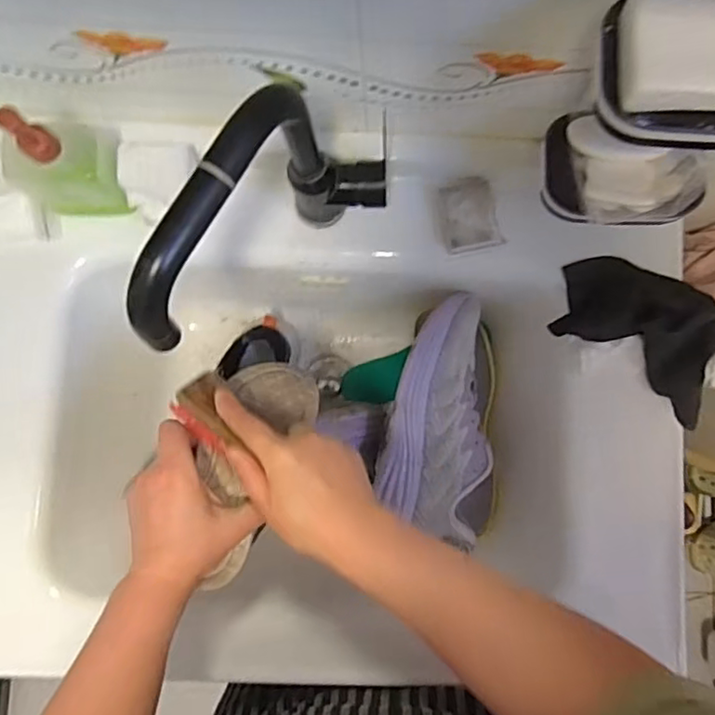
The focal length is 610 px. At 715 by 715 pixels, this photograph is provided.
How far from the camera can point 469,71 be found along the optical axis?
19.30 inches

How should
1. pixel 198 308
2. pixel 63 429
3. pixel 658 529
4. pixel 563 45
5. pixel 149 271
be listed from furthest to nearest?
pixel 198 308 → pixel 63 429 → pixel 658 529 → pixel 563 45 → pixel 149 271

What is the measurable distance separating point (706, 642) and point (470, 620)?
3.982 ft

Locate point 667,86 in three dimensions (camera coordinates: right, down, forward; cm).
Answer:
(17.5, -15.3, 33.4)

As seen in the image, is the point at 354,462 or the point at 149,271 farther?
the point at 354,462

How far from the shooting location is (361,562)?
1.327 feet

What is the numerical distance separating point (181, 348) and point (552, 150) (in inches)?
17.79

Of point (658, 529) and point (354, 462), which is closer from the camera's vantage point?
point (354, 462)

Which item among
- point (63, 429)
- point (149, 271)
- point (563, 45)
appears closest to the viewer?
point (149, 271)

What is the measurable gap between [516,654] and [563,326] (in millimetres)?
307

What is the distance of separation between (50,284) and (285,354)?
23.5 cm

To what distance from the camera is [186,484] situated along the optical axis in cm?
46.5

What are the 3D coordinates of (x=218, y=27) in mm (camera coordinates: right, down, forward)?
(-172, -414, 792)

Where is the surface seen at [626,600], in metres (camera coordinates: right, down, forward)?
(0.246, 0.222, 0.538)

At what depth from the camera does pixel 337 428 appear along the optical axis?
62.5 cm

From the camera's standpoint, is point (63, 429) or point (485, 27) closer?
point (485, 27)

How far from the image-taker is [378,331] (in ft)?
2.410

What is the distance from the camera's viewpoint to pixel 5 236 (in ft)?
1.995

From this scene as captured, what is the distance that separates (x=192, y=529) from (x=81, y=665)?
10.4 centimetres

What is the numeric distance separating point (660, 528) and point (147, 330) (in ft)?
1.538

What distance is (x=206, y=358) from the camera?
2.406ft

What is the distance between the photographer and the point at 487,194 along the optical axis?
1.929ft

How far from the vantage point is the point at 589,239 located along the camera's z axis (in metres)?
0.578
